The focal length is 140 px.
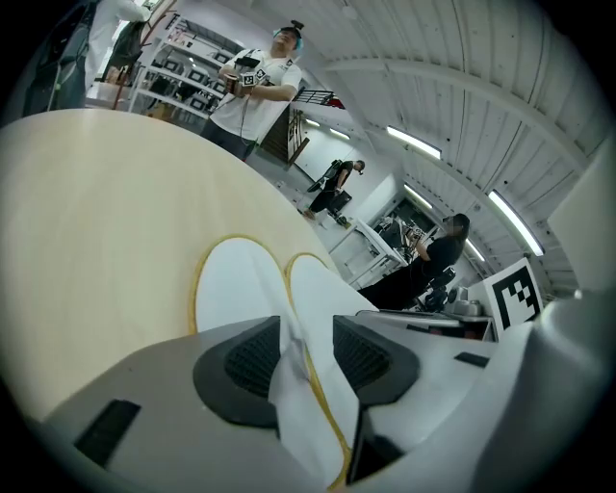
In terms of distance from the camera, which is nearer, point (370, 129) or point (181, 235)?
point (181, 235)

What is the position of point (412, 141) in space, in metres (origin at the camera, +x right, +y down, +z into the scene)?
(1.884, -1.906, 2.000)

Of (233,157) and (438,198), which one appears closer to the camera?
(233,157)

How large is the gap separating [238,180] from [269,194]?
102 mm

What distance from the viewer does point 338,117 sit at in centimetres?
388.9

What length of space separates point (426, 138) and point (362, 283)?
3.233 m

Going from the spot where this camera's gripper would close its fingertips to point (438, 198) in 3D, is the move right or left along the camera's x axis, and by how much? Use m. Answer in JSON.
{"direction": "right", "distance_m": 4.055}

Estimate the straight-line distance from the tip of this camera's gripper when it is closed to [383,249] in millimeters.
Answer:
1533

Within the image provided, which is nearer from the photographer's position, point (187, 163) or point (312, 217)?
point (187, 163)

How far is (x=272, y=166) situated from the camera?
4.037 meters

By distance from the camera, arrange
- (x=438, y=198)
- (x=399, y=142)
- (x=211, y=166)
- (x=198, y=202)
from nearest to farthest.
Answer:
(x=198, y=202) → (x=211, y=166) → (x=399, y=142) → (x=438, y=198)

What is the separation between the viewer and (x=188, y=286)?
12.5 centimetres

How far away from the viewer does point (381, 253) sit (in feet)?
4.744

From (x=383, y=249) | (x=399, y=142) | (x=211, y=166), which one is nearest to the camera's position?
(x=211, y=166)

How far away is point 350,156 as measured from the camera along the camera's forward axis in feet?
15.292

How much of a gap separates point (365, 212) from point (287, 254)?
5117mm

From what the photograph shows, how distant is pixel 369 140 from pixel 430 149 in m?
2.538

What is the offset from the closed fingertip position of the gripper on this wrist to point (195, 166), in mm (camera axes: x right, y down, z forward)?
(-282, -241, 159)

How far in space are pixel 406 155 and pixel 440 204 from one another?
1.897 m

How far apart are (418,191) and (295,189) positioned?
3986 mm

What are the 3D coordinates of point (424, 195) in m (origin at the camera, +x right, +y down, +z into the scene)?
(3.726, -1.572, 3.856)

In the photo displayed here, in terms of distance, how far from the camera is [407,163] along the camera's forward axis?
3545 millimetres

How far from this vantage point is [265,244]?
0.259 meters

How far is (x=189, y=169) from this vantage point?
0.801 feet

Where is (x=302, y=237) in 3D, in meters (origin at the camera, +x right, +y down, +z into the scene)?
(-0.019, -0.018, 0.365)

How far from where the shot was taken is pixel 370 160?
426.5cm
